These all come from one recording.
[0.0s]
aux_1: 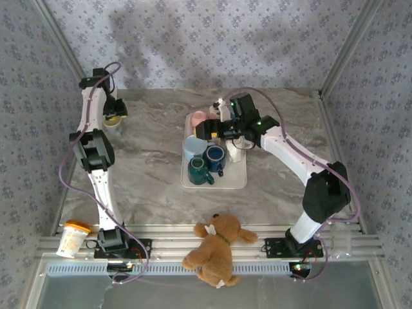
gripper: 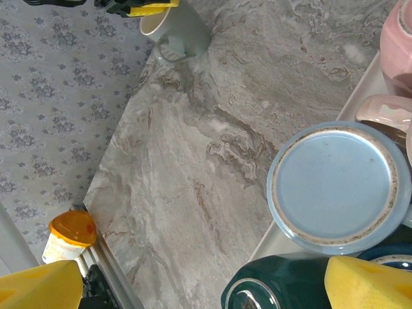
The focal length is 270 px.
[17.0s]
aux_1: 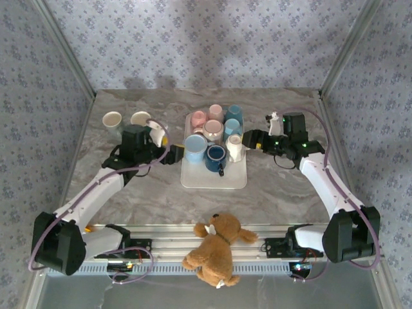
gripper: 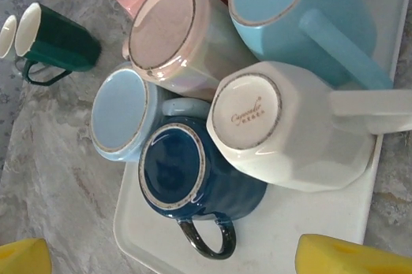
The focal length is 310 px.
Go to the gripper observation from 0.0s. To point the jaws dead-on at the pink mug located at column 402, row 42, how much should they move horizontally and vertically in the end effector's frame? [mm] 126 to the right, then 71 up
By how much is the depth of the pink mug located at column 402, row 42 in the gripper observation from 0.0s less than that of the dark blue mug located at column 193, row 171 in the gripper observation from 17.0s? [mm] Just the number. 64
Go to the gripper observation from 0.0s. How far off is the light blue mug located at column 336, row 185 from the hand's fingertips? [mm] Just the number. 149
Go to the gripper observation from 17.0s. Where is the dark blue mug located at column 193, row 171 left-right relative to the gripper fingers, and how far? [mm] 17 to the right
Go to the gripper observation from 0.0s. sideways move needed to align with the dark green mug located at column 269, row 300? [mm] 46 to the right
